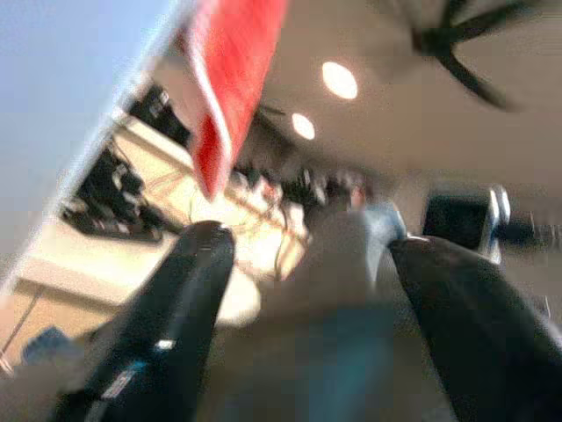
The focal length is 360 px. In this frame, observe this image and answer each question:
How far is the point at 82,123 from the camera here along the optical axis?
25.7 cm

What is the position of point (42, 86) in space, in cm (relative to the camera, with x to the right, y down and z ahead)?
(-16.2, -8.4, 23.6)

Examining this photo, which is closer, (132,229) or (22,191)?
(22,191)

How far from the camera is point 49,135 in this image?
0.247 metres

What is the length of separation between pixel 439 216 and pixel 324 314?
0.534 ft

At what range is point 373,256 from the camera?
110 mm

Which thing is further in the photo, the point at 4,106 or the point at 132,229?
the point at 132,229

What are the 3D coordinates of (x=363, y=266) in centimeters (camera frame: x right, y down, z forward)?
(2.4, 1.7, 10.8)

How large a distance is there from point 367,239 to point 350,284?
0.017 m

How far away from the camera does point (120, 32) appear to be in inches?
9.93

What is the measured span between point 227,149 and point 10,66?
0.205 meters

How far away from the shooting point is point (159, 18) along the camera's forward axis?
0.877 ft

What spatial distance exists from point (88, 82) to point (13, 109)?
0.162ft

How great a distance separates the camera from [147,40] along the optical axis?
26.6 cm

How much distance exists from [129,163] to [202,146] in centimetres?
53.5

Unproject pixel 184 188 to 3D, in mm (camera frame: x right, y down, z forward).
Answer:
(-294, -68, 1054)

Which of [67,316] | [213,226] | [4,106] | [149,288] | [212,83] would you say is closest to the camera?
[149,288]

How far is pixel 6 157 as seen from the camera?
23.7cm

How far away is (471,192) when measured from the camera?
22.8 cm

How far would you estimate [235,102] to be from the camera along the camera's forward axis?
1.270 feet

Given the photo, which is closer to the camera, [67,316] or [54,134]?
[54,134]

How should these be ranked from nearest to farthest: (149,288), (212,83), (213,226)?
(149,288)
(213,226)
(212,83)

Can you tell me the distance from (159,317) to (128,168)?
88.3 centimetres
